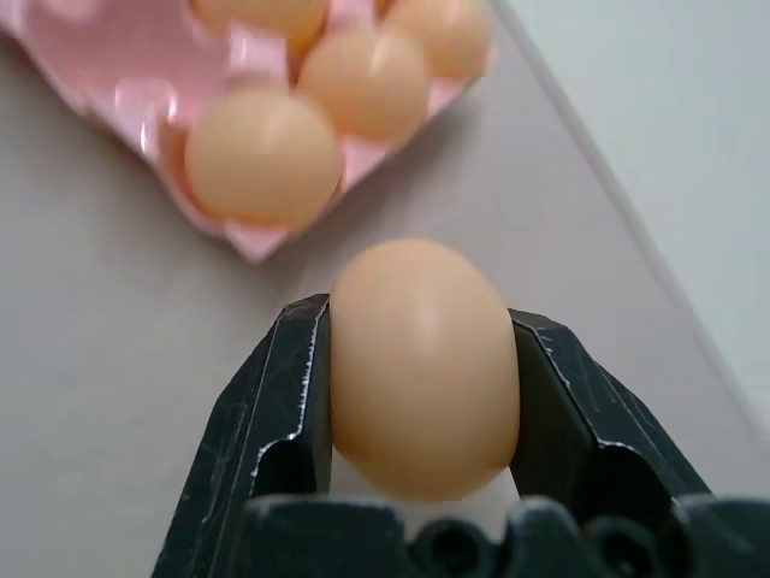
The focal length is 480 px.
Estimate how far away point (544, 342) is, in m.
0.08
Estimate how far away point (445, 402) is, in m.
0.07
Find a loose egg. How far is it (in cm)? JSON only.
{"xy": [421, 361], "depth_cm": 7.5}
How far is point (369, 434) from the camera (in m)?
0.08
